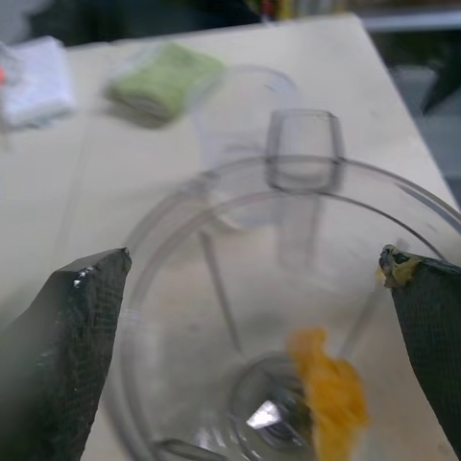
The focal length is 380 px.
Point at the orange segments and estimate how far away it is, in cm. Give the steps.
Location: (328, 394)
Opposite edges: (306, 400), (362, 386)
Apparent size = √((362 − 306)² + (400 − 386)²) = 58 px
Actual size ≈ 3.3 cm
Distance from the camera = focal length × actual size / apparent size = 380 × 3.3 / 58 = 21.6 cm
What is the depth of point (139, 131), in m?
0.47
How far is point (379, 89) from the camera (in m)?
0.48
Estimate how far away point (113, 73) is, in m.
0.56
